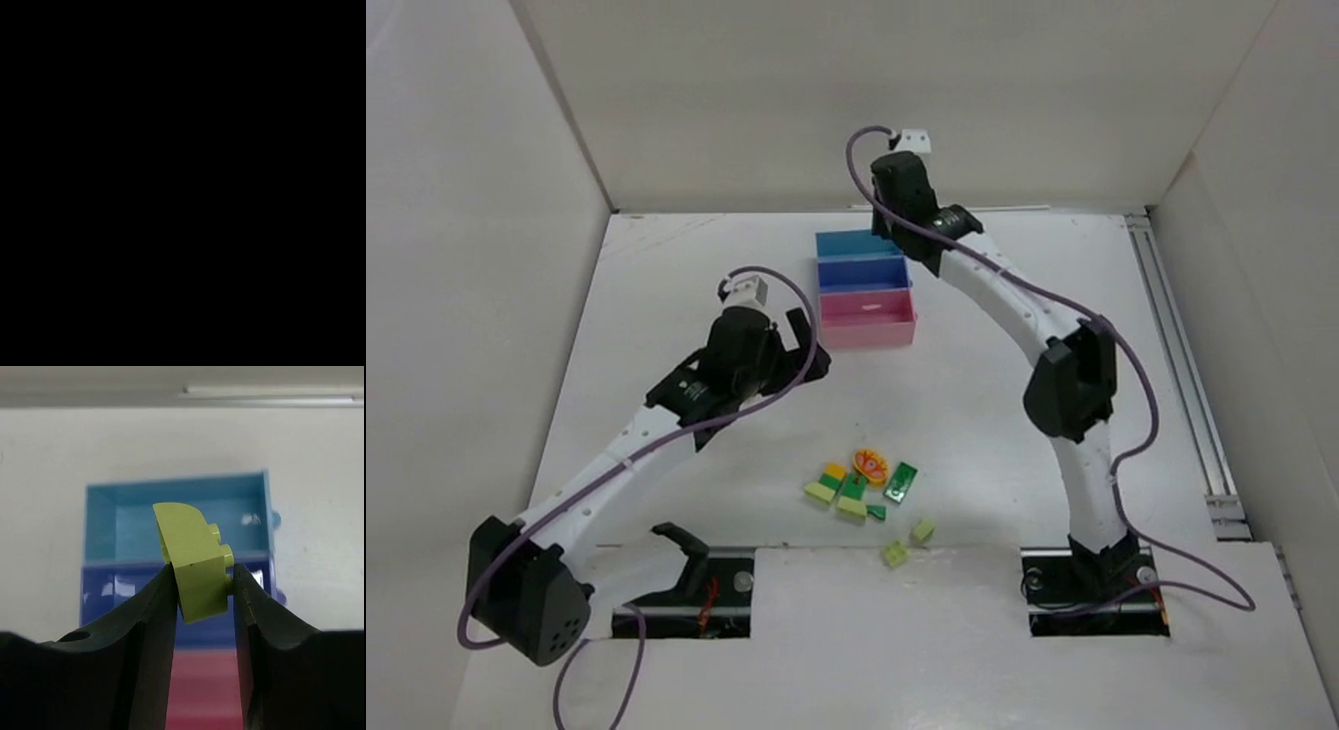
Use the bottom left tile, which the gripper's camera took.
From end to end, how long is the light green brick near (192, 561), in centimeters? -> It measures roughly 5.4 centimeters.
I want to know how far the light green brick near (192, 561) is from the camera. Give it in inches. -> It's about 5.0 inches away.
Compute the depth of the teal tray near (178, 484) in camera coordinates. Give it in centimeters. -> Looks like 31.6 centimeters.
